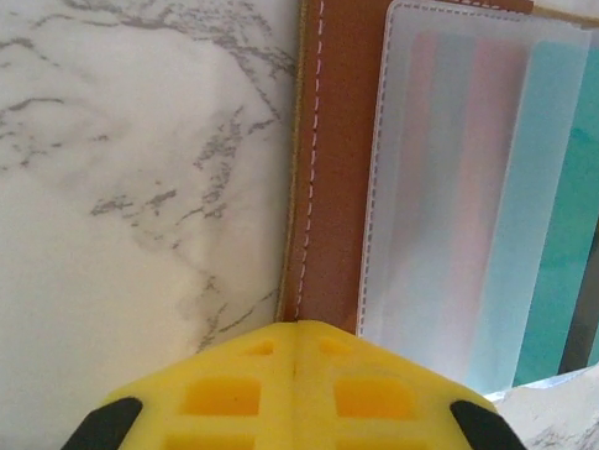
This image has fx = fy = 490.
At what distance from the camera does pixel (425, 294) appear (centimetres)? I'd say 10.4 cm.
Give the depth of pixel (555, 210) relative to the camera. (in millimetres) Roughly 117 mm.
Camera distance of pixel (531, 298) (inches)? About 4.8 in.
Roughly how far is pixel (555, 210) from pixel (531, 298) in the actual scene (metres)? I'd say 0.023 m.
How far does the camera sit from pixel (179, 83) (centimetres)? Around 7.1 cm.
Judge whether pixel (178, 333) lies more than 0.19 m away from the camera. No.
